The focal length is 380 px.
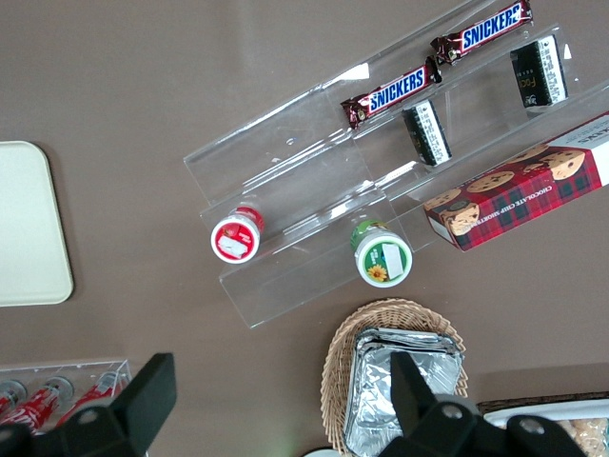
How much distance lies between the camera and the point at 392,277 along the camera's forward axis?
1.246 feet

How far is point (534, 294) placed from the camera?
2.030 ft

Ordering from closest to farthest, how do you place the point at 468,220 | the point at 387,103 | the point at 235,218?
1. the point at 468,220
2. the point at 235,218
3. the point at 387,103

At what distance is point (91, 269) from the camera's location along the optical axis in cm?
59.5

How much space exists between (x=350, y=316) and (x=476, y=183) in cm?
28.5

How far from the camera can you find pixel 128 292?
60.4 cm

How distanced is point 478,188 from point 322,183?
223mm

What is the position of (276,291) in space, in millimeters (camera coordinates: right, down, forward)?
(-46, 90, 514)

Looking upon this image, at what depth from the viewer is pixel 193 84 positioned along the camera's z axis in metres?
0.532

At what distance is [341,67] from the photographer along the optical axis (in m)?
0.530

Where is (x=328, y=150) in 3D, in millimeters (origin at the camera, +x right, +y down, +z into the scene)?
(27, -109, 552)

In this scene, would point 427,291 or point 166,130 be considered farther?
point 427,291

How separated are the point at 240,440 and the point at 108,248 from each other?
1.315ft

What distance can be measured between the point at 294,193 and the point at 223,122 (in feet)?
0.477

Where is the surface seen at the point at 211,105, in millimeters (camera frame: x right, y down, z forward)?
(-140, -172, 538)

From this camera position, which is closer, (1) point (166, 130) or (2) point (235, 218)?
(2) point (235, 218)

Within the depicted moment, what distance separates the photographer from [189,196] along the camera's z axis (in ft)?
1.863

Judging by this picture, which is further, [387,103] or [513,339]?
[513,339]

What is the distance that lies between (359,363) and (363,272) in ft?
0.724

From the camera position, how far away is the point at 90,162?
554mm

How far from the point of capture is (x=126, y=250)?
0.587 m

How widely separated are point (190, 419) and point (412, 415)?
66.3 centimetres

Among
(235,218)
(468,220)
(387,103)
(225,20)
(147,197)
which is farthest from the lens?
(147,197)
